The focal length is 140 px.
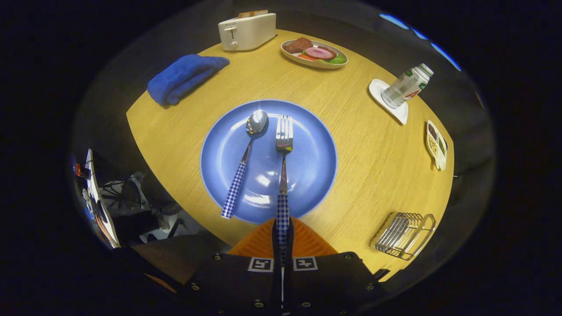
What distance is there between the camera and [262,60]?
283mm

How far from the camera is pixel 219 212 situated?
20.0cm

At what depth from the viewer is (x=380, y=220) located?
213 mm

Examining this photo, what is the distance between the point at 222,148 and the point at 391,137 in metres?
0.34

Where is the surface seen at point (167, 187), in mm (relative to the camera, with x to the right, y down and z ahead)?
(-219, 50, 200)

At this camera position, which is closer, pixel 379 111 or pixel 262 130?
pixel 262 130

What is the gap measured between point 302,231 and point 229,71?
39.6 centimetres

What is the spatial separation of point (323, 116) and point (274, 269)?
0.879 feet

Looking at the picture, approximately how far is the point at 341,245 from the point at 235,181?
0.705 feet

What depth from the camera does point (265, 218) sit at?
18.8 cm

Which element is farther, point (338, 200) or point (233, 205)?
point (338, 200)

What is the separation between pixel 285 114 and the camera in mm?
227

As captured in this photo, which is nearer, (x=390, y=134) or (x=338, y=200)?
(x=338, y=200)

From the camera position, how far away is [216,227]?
0.637ft

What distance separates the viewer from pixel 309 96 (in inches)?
10.23

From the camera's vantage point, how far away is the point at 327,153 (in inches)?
8.33

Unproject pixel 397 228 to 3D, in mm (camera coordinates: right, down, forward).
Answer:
(205, 136, 174)

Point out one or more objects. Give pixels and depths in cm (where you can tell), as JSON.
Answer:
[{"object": "wooden table", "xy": [373, 158], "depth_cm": 23.9}, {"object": "wire cutlery holder", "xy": [404, 232]}, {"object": "blue plate", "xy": [316, 175], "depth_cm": 21.2}, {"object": "fork", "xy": [283, 166]}, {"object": "bottle", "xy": [406, 86]}, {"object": "spoon", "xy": [236, 186], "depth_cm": 17.7}]
